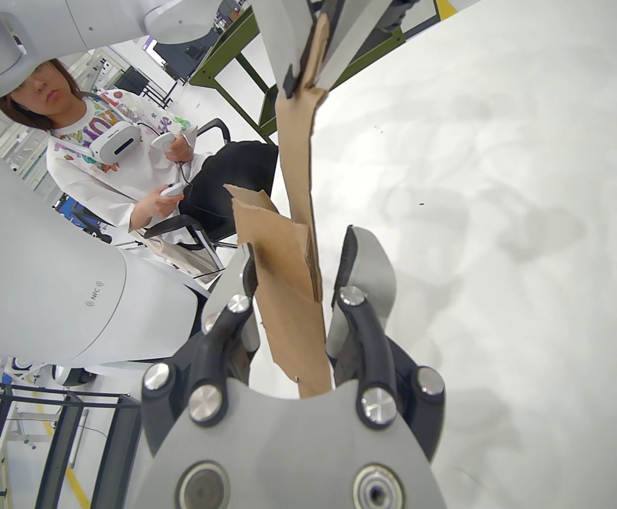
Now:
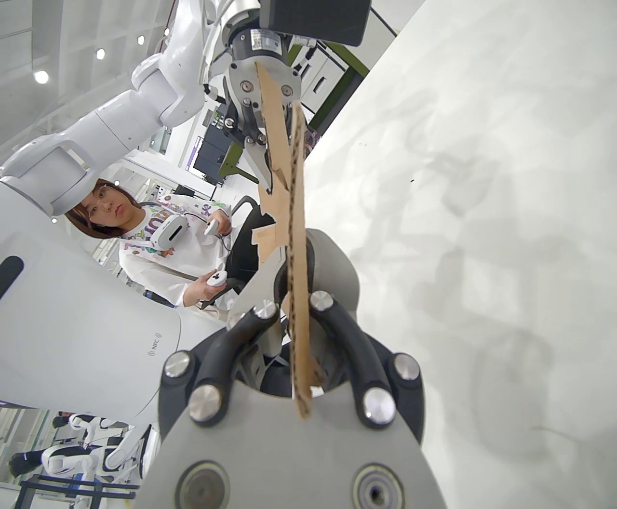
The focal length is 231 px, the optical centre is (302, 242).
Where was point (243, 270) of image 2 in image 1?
[201, 209]
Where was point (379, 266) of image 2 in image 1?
hidden
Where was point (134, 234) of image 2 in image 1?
[69, 133]
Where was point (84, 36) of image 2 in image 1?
out of view
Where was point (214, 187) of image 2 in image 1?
[174, 82]
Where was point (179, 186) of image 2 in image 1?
[131, 68]
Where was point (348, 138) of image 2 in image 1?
[361, 113]
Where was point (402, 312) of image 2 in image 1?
hidden
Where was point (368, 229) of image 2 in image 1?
hidden
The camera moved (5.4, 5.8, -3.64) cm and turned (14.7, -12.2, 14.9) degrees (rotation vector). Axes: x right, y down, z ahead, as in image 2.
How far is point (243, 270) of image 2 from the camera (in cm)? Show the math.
Same point in image 1: (201, 209)
Lens distortion: small
Without the rotation = (201, 209) rotated by (-14.7, 12.2, -14.9) degrees = (257, 288)
Parallax in y = 288 − 270 = 18 px
Pixels from centre = 288 − 242 = 46 px
Depth = (focal length × move down − pixels from centre × move ahead) / parallax = (231 × 5.8 − 46 × (-3.64)) / 18 = (1339.8 − (-167.44)) / 18 = 1507.24 / 18 = 83.7 cm
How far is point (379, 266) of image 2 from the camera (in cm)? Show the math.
Same point in image 1: hidden, so can't triangulate
Depth ≈ 29.5 cm
